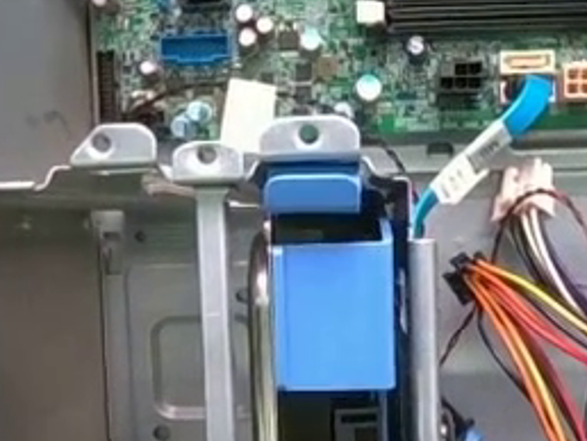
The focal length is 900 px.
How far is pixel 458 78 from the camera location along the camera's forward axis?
290 millimetres

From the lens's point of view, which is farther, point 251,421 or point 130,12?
point 130,12

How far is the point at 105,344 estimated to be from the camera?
1.045 ft

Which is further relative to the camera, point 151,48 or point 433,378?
point 151,48

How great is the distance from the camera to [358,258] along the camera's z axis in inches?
6.25

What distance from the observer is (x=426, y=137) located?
30.3 cm

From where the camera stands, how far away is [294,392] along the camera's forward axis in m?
0.163

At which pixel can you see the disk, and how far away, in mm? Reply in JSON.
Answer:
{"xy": [331, 294], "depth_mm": 159}

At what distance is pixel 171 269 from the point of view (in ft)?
1.046

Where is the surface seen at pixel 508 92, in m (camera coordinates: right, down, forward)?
(0.069, -0.041, 0.292)

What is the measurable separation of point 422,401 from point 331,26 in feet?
0.543

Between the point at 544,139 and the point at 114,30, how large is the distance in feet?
0.485

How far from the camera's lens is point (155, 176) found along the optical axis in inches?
6.72

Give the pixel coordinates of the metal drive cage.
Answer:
(210, 430)

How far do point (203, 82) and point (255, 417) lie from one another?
0.160 metres

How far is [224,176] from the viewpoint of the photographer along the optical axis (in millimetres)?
159

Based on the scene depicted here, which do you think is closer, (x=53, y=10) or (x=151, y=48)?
(x=53, y=10)

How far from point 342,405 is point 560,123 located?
17.1 centimetres

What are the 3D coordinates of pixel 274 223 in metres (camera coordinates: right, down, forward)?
(-0.003, 0.001, 0.164)
